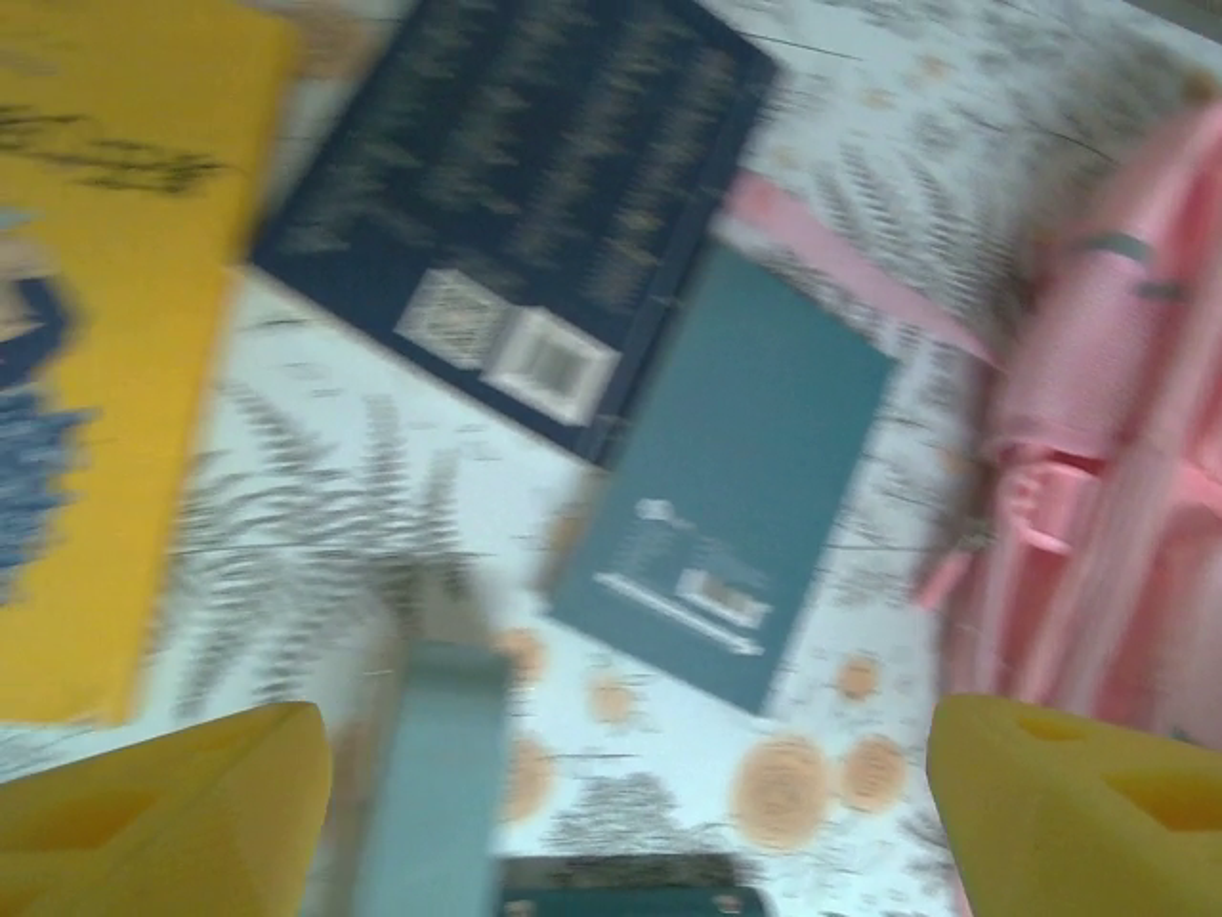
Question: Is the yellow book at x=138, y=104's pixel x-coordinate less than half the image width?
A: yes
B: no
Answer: A: yes

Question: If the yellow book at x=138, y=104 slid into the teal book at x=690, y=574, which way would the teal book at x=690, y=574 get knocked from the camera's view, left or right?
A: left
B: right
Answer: B: right

